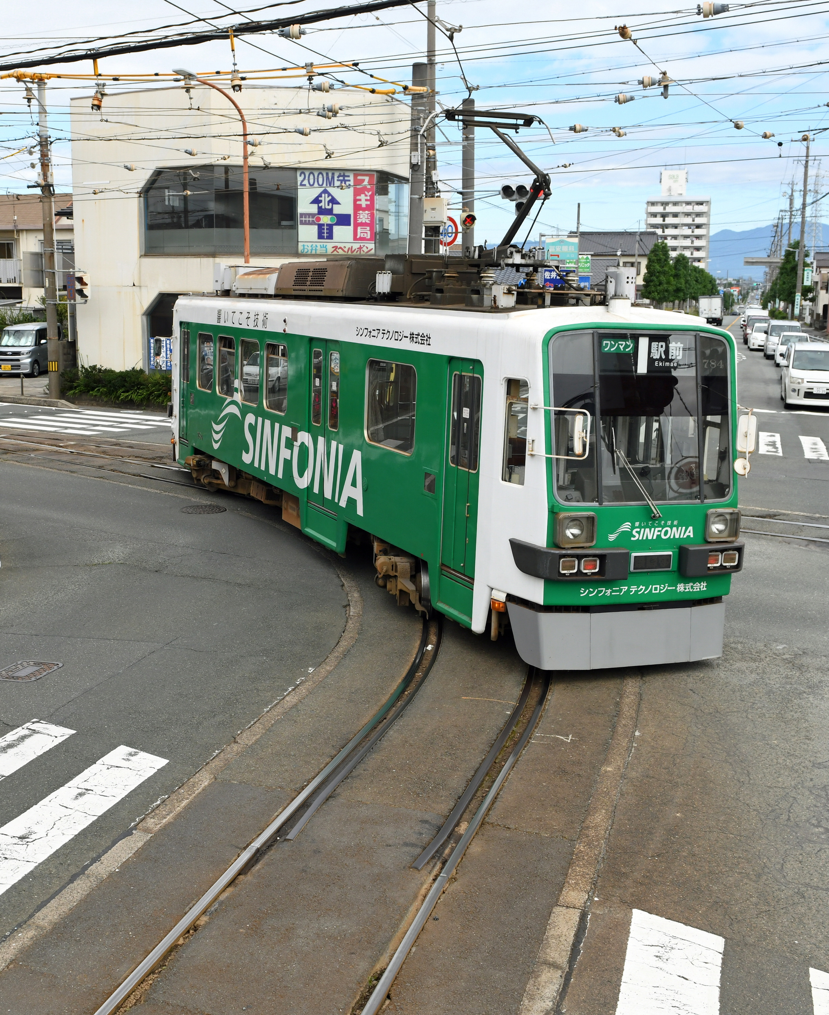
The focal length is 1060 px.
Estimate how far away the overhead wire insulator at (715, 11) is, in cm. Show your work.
Edges: (696, 9), (729, 9)
Actual size ≈ 39.3 cm
Size in the image = 729 - 696 = 33 px
Distance from the camera = focal length × actual size / size in the image = 1060 × 39.3 / 33 = 1262.4 cm
